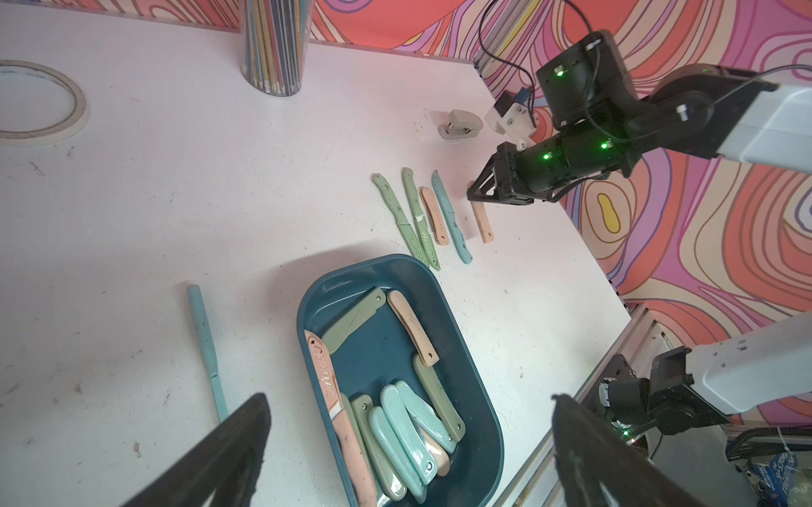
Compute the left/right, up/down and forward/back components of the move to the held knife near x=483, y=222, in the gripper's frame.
Right: 13.2cm; down: 9.6cm; forward: 39.7cm.

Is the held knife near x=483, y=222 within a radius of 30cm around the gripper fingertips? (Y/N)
N.

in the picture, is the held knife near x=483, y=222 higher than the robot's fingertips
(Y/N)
Y.

